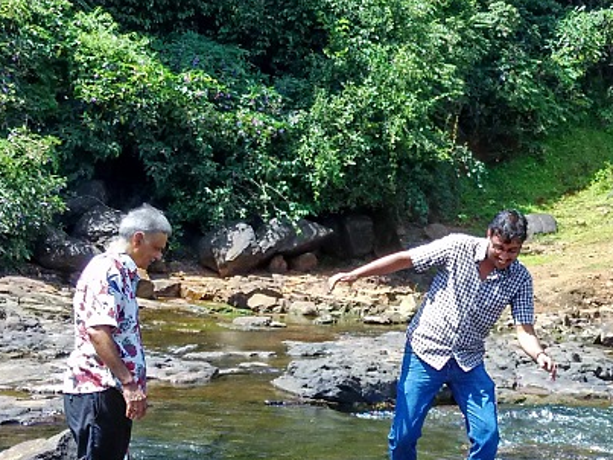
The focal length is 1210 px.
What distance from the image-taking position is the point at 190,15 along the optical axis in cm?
2150

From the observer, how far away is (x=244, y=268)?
18351 mm

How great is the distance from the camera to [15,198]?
16441 mm

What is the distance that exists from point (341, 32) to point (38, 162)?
20.9 ft

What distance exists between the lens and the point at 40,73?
61.2 ft

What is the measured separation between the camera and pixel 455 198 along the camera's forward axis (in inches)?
903

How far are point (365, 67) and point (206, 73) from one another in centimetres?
281

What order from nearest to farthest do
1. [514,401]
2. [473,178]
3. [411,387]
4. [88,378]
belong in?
[88,378] → [411,387] → [514,401] → [473,178]

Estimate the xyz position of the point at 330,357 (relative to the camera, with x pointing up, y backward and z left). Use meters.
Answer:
(-1.24, -11.79, -0.24)

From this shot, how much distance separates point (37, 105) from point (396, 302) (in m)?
6.10

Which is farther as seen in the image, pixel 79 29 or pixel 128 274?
pixel 79 29

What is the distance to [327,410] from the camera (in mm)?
10244

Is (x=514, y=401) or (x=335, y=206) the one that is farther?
(x=335, y=206)

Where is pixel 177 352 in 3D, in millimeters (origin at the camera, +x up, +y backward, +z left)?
(-1262, -12552, 1328)

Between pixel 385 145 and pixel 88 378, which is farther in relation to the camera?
pixel 385 145

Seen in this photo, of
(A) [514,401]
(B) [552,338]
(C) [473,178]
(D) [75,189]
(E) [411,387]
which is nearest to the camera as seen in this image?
(E) [411,387]

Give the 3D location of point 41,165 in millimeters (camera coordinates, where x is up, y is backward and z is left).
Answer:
(911, -17414, 3732)

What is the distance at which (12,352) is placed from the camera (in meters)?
11.4

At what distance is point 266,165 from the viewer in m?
19.1

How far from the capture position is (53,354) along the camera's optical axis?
1137cm

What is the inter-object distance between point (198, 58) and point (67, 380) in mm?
14888

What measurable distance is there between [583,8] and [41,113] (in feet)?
43.8

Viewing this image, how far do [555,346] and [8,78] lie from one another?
944cm
